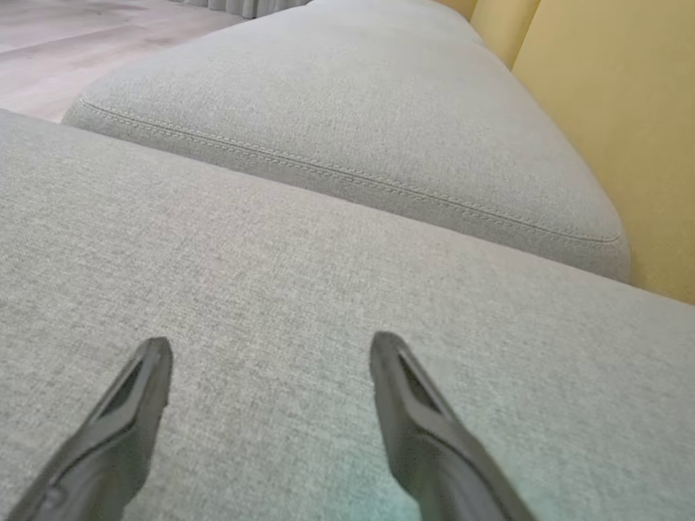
Along the camera's depth axis, how much farther is point (615, 49) than point (163, 509)?
66.1 centimeters
i need the depth for point (361, 181)
43.6 centimeters
Depth-wise, which is further back, point (361, 413) or point (519, 257)?
Point (519, 257)
what is distance of point (611, 309) to the camera
24.0 centimeters
What distance is there between point (163, 509) and point (361, 413)?
5.7 centimeters
